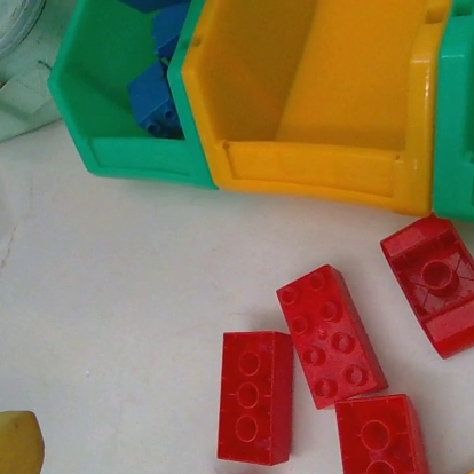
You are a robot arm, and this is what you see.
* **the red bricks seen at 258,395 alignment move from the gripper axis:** Left by 2 millimetres and down by 83 millimetres.
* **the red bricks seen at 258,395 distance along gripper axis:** 105 millimetres.
